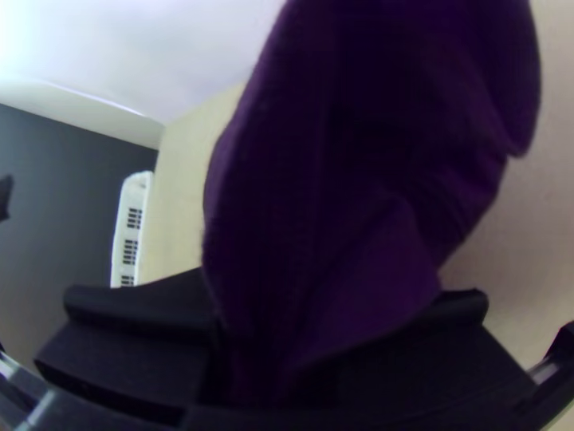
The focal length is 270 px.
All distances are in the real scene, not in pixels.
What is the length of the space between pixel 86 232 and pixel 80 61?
1060 millimetres

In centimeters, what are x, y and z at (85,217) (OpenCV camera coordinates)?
(-111.5, 4.6, 123.0)

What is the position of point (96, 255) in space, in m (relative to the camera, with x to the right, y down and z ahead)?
(-1.075, 0.264, 1.284)

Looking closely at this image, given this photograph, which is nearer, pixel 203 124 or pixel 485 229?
pixel 485 229

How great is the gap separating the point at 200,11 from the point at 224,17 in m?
0.046

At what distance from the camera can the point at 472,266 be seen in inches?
6.55

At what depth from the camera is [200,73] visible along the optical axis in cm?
58.7

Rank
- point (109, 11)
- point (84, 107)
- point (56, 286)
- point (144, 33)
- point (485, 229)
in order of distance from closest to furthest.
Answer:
point (485, 229), point (109, 11), point (144, 33), point (84, 107), point (56, 286)

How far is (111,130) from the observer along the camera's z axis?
1174 mm

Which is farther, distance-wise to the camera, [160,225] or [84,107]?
[84,107]

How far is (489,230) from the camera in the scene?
16.1cm

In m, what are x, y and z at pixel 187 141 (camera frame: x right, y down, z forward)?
(-0.209, -0.152, 0.536)

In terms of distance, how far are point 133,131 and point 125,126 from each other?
0.076 metres

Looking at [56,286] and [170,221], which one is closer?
[170,221]

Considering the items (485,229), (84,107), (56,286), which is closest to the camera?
(485,229)

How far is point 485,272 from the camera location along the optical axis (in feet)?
0.519

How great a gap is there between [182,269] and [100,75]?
630 millimetres

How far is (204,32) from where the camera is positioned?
16.82 inches

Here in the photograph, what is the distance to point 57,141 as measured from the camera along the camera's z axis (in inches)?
41.71

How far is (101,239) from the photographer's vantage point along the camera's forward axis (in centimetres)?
130.4

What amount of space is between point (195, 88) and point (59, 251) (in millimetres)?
1237

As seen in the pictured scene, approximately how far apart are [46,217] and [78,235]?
0.221m

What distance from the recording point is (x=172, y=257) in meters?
0.500
